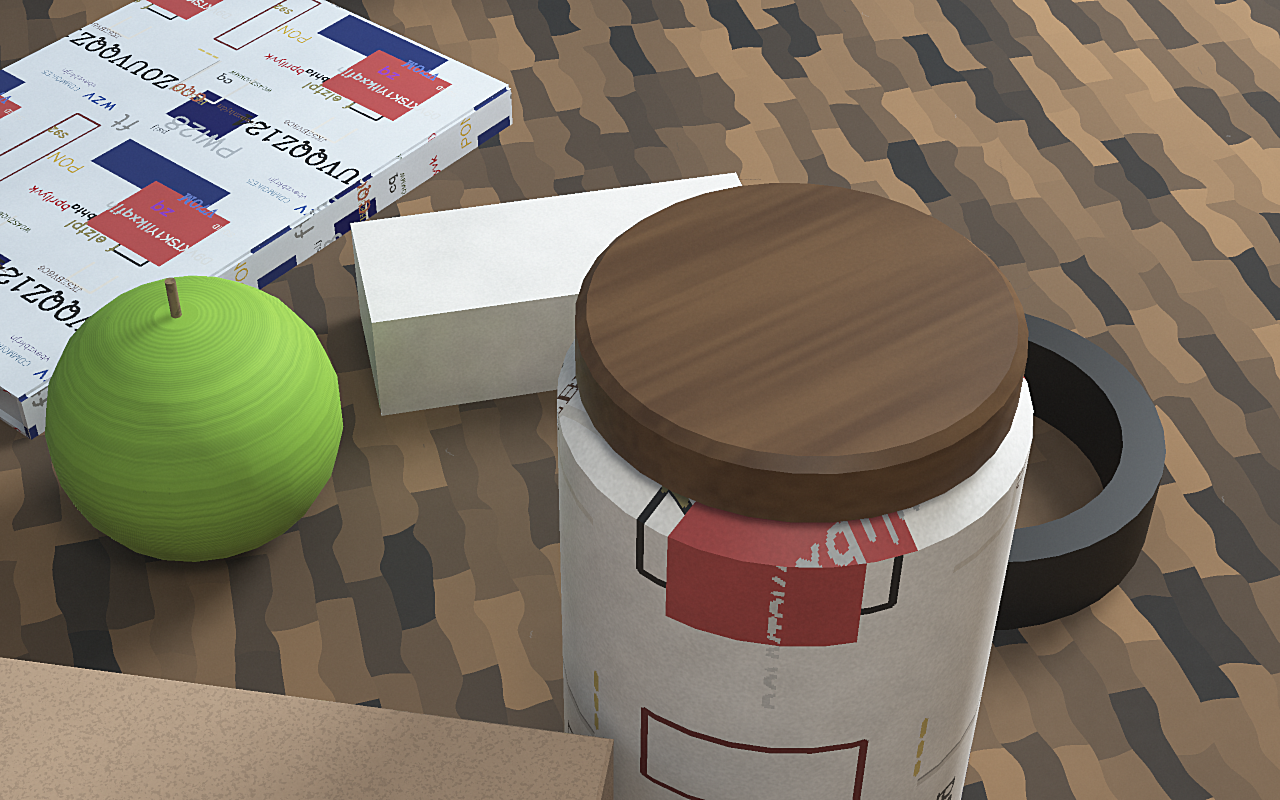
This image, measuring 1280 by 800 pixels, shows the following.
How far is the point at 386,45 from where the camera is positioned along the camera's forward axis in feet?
2.11

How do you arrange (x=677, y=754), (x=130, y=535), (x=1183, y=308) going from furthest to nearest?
1. (x=1183, y=308)
2. (x=130, y=535)
3. (x=677, y=754)

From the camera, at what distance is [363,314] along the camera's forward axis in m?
0.54

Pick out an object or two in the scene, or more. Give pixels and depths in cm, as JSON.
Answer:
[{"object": "jar", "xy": [788, 496], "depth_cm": 31.4}]

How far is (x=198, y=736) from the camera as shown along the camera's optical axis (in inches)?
14.47

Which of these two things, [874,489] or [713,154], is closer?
[874,489]

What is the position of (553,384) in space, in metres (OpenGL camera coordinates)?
(-0.024, 0.004, -0.536)

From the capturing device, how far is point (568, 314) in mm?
521

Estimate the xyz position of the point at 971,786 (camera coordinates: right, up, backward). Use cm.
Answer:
(7.5, -8.7, -43.9)

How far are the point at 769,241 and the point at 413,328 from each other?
18.0 centimetres

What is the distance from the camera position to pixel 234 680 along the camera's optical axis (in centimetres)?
45.9

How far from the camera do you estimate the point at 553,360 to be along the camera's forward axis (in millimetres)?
530

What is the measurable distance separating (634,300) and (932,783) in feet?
0.38

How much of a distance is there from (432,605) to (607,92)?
0.23 metres

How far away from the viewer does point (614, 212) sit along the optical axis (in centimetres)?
54.4

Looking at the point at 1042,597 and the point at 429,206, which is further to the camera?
the point at 429,206

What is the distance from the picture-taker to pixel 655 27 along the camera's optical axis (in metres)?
0.68

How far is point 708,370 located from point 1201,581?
212mm
